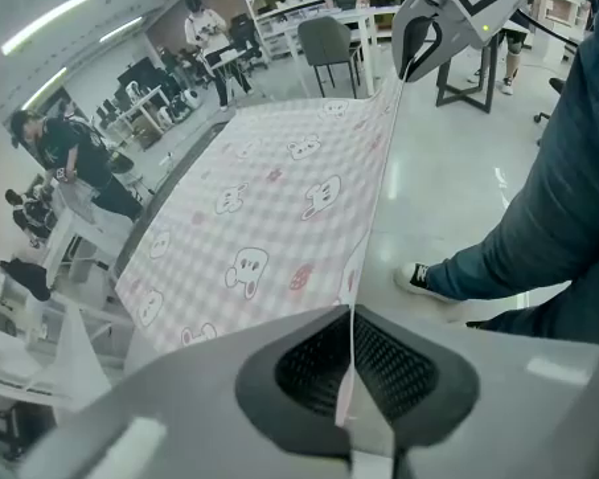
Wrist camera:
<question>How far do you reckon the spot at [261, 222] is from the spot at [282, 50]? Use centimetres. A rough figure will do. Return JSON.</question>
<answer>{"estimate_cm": 485}</answer>
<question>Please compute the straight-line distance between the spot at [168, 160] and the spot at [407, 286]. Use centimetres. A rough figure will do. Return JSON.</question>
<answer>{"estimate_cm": 298}</answer>
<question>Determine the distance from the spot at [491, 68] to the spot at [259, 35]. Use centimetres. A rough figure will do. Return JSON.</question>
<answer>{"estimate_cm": 434}</answer>
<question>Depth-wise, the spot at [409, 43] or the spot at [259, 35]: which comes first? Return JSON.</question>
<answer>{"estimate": "spot at [409, 43]"}</answer>
